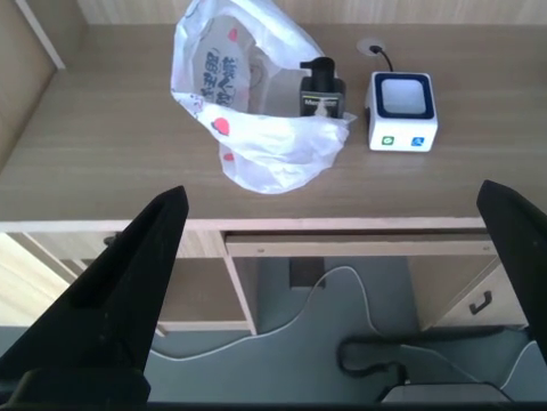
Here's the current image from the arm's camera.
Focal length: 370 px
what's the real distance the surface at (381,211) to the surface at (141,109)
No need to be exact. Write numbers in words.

Forty-three centimetres.

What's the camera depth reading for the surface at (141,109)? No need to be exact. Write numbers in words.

Sixty-six centimetres.

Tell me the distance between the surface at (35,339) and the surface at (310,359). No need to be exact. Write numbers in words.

One hundred eleven centimetres.

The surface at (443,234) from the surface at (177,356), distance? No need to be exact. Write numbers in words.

Eighty-six centimetres.

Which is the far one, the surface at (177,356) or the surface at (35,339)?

The surface at (177,356).

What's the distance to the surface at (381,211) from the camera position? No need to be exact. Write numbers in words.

Fifty-three centimetres.

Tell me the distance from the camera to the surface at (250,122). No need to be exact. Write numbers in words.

Fifty centimetres.

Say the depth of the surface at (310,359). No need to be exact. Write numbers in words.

One hundred nine centimetres.

